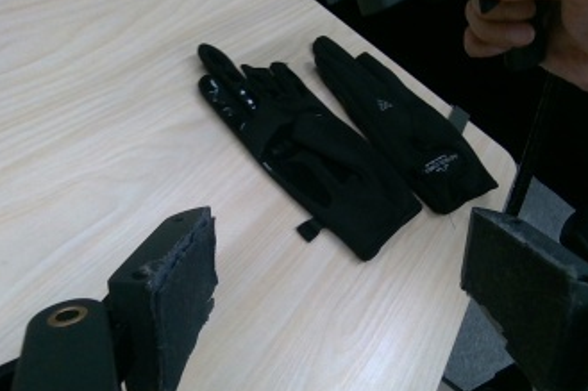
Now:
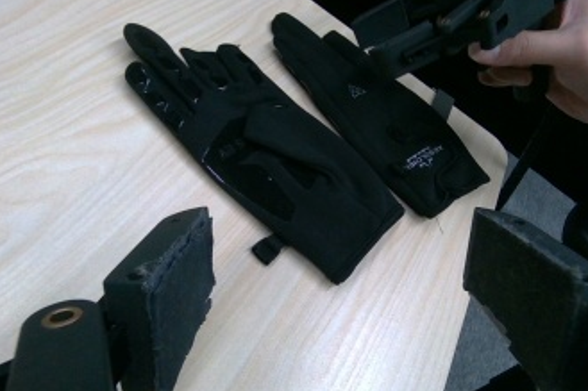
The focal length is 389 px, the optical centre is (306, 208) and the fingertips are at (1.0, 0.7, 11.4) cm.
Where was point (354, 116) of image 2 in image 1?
[382, 126]
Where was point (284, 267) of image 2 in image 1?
[323, 244]
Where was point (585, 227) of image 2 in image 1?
[580, 229]
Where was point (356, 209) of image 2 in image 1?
[382, 202]
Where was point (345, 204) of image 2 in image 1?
[373, 198]
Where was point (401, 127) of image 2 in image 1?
[421, 137]
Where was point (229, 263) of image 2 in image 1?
[279, 238]
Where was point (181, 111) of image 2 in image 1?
[242, 116]
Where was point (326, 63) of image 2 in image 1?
[358, 80]
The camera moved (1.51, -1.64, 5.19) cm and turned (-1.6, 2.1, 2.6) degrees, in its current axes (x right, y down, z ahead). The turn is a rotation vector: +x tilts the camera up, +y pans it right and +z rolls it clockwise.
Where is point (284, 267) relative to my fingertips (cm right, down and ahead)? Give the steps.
In image 1: (323, 244)
Lens distortion: small
Corrected for the turn = (323, 244) rotated by (1.6, -2.1, -2.6) degrees = (310, 233)
Parallax in y = 233 - 267 = -34 px
Pixels from centre = 233 - 208 = 25 px
Depth = (focal length * move down - pixels from centre * move ahead) / parallax = (389 * (-1.64) - 25 * 5.19) / (-34) = (-637.96 - 129.75) / (-34) = -767.71 / (-34) = 22.6 cm
Right of the camera = (x - centre x) * depth / focal length = (284 - 306) * 22.6 / 389 = -1.3 cm
Down from the camera = (y - centre y) * depth / focal length = (267 - 208) * 22.6 / 389 = 3.4 cm
Offset = (right, down, depth) - fingertips = (-1.3, 3.4, 22.6) - (1.0, 0.7, 11.4) = (-2.3, 2.7, 11.2) cm
If I closed now, would that point be between the fingertips? no
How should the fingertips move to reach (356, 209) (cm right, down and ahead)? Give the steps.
In image 1: (382, 202)
Lens distortion: small
Corrected for the turn = (382, 202) rotated by (1.6, -2.1, -2.6) degrees = (367, 188)
Parallax in y = 188 - 209 = -21 px
Pixels from centre = 188 - 208 = -20 px
Depth = (focal length * move down - pixels from centre * move ahead) / parallax = (389 * (-1.64) - (-20) * 5.19) / (-21) = (-637.96 - (-103.8)) / (-21) = -534.16 / (-21) = 25.4 cm
Right of the camera = (x - centre x) * depth / focal length = (356 - 306) * 25.4 / 389 = 3.3 cm
Down from the camera = (y - centre y) * depth / focal length = (209 - 208) * 25.4 / 389 = 0.1 cm
Offset = (right, down, depth) - fingertips = (3.3, 0.1, 25.4) - (1.0, 0.7, 11.4) = (2.3, -0.6, 14.0) cm
If I closed now, would that point be between the fingertips? no
